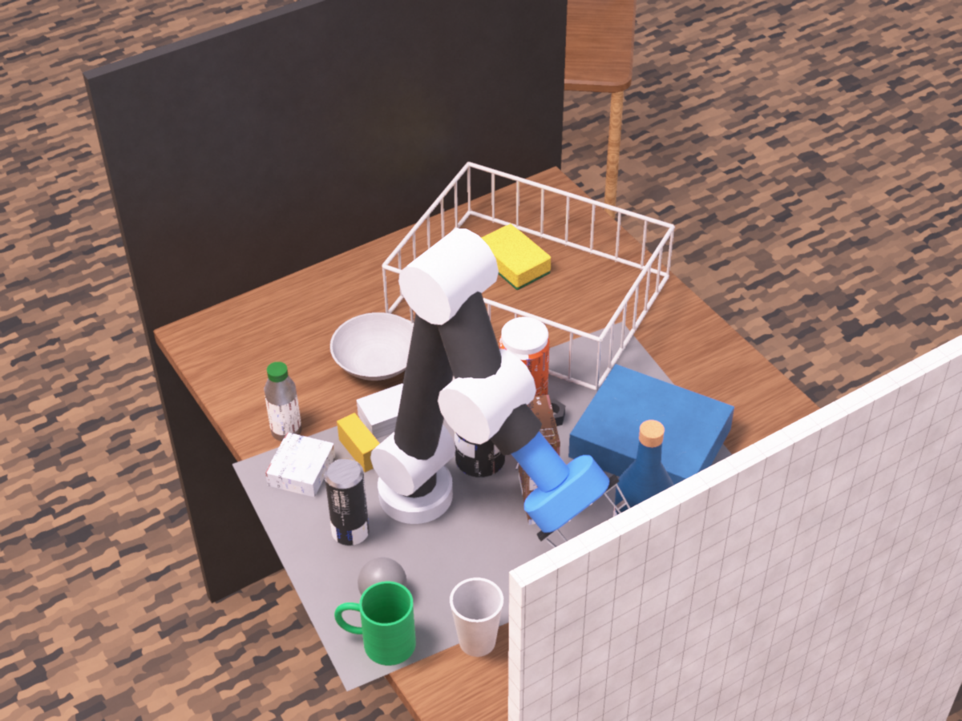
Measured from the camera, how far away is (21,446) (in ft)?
10.540

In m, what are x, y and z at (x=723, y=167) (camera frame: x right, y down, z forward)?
(0.639, -0.510, 3.883)

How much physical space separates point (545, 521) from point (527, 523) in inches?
11.41

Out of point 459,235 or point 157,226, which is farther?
point 157,226

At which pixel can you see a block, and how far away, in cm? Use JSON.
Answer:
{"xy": [357, 440], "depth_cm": 215.8}

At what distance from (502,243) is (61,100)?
211.1 cm

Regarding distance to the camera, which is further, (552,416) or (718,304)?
(718,304)

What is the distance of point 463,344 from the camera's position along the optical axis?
5.737ft

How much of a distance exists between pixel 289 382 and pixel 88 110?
222.2 centimetres

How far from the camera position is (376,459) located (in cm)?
205.6

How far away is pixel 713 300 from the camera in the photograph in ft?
11.551

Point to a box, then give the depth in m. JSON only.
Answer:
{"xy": [640, 402], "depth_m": 2.193}

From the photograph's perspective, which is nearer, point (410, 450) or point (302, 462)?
point (410, 450)

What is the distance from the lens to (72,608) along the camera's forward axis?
114.61 inches

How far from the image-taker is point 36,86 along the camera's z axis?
4.167 metres

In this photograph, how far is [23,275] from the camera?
11.832 ft

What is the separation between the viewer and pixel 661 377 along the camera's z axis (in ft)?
7.552

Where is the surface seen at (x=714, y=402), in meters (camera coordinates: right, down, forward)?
(0.348, 0.063, 2.192)

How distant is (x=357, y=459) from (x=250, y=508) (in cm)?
69.2
